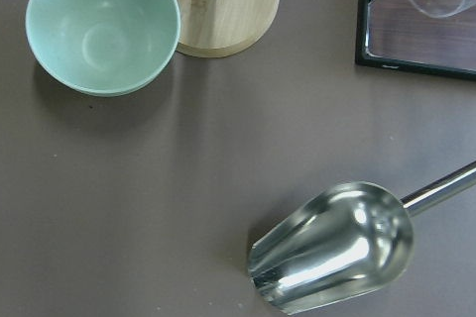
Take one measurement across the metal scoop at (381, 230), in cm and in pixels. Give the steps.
Real span ≈ 8.9 cm
Edges: (351, 182), (405, 269)
Span in pixels = √((405 - 351)² + (269 - 182)²) = 102 px
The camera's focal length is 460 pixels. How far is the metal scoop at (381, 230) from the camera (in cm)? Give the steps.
Distance = focal length × real span / span in pixels = 460 × 8.9 / 102 = 40.1 cm
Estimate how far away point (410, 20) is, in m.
0.480
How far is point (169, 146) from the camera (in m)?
0.446
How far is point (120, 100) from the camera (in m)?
0.450
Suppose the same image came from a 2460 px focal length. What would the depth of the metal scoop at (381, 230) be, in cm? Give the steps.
Distance = focal length × real span / span in pixels = 2460 × 8.9 / 102 = 214.6 cm
